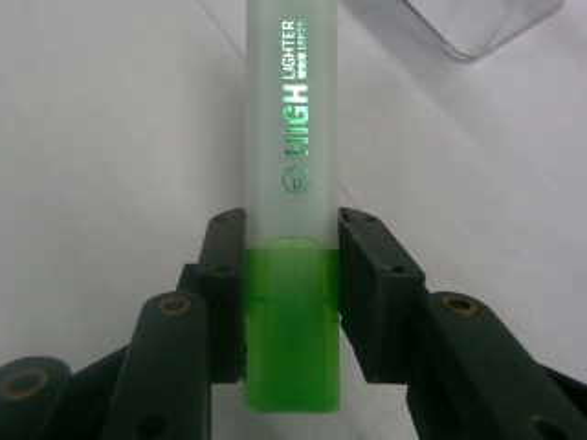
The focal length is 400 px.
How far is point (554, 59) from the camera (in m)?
0.162
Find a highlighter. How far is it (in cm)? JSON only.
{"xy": [290, 228], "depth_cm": 8.3}
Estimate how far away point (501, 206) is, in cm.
14.6
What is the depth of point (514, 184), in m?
0.148
